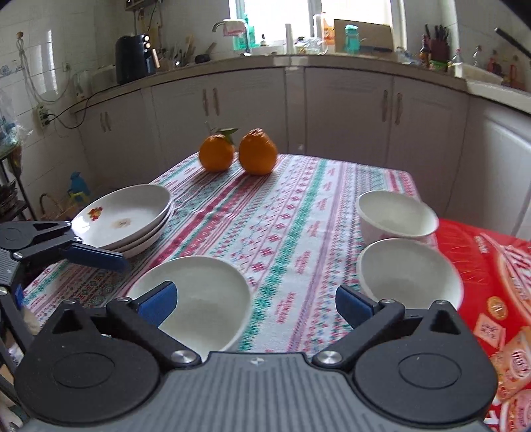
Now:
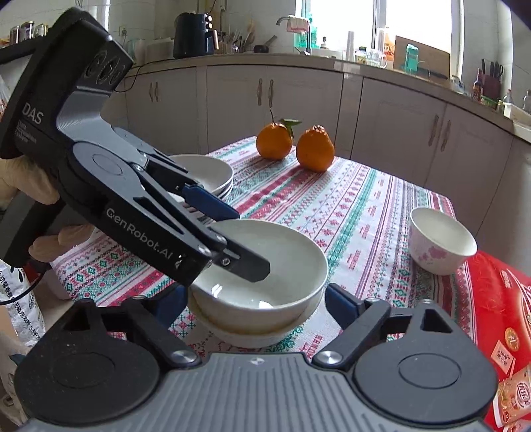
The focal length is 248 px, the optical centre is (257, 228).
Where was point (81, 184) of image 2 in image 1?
moved
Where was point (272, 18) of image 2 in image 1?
[208, 26]
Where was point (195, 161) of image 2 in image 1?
[139, 191]
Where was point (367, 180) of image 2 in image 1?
[317, 172]
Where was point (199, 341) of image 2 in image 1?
hidden
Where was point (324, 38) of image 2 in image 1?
[263, 36]
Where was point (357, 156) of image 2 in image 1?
[312, 147]
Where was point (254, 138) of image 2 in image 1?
[198, 153]
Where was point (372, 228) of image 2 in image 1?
[322, 224]
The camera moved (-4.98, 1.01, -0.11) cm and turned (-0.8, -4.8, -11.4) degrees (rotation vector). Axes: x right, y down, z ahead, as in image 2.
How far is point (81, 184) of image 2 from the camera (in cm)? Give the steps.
Same point in image 1: it moved, so can't triangulate
Estimated depth ≈ 7.8 cm
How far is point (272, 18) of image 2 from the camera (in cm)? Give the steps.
Same point in image 1: (208, 26)
Lens distortion: too large to triangulate
Estimated depth ≈ 120.9 cm
